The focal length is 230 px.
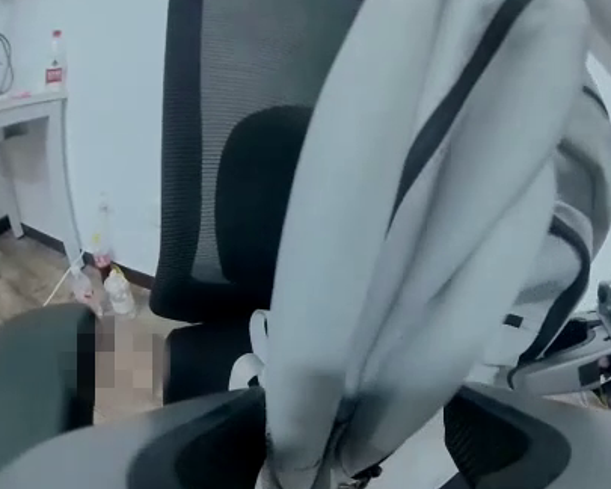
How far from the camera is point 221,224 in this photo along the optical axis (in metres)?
0.279

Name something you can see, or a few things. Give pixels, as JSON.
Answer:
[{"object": "bag", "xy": [445, 193]}]

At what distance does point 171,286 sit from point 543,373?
0.405m

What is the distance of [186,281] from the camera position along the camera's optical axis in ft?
0.921

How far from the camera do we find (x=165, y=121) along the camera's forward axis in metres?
0.222

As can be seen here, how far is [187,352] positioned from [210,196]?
21.2cm

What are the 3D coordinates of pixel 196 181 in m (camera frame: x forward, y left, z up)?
(0.255, 0.123, 0.071)

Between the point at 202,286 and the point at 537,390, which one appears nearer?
the point at 537,390

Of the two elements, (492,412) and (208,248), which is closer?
(492,412)

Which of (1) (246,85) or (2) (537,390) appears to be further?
(1) (246,85)

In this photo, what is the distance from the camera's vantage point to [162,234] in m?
0.247

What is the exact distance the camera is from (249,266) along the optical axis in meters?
0.308

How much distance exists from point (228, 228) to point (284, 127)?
0.139 meters

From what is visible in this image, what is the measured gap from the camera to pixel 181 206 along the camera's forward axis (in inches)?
10.00

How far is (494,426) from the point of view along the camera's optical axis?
0.047m

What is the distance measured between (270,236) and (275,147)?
111mm

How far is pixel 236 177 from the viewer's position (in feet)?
0.892

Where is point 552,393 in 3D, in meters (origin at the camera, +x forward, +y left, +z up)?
(0.098, -0.212, -0.126)
